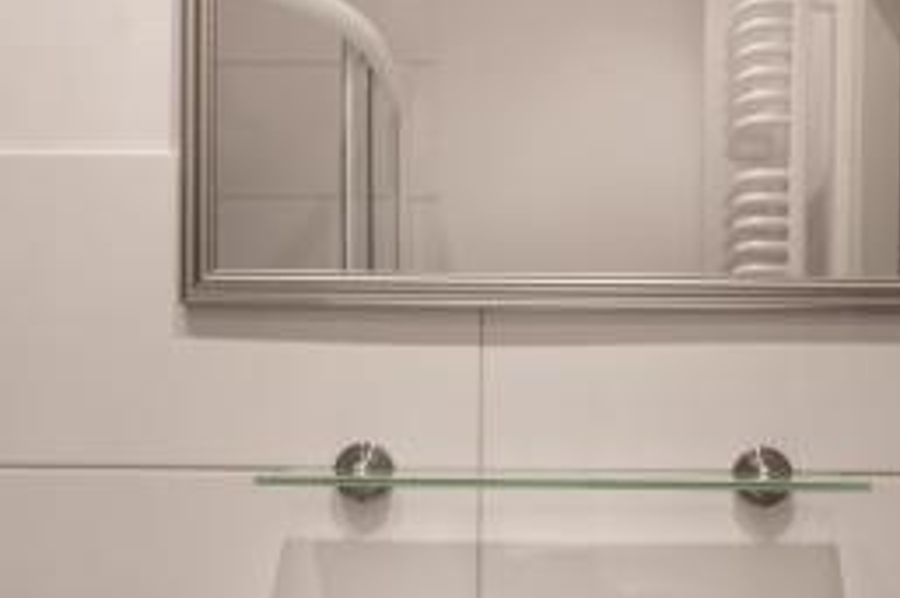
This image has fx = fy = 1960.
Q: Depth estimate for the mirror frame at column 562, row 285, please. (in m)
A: approx. 1.780 metres
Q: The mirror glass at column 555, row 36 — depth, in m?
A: approx. 1.778 metres
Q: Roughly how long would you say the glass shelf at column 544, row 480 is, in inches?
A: approx. 21.1 inches
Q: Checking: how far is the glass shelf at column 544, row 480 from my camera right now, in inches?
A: approx. 68.3 inches
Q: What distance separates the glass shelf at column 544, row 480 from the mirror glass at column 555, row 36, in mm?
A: approx. 407 millimetres
